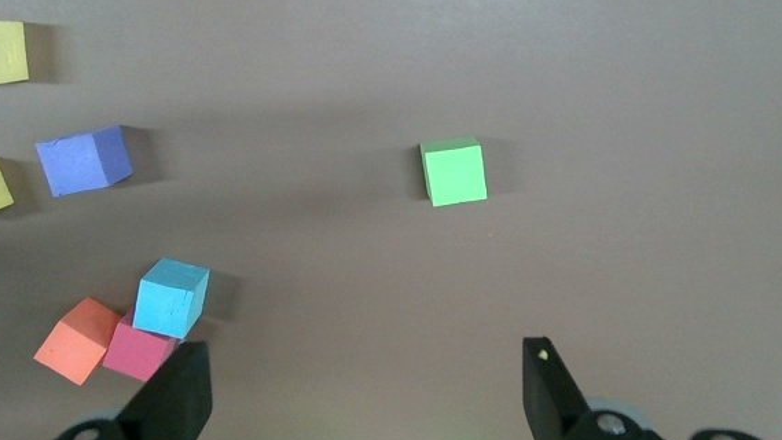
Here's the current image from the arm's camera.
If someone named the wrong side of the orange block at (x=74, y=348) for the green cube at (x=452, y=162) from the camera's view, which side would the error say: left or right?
left

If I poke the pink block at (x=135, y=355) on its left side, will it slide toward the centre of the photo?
yes

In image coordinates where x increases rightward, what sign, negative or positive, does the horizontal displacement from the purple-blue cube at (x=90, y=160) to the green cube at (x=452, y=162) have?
positive

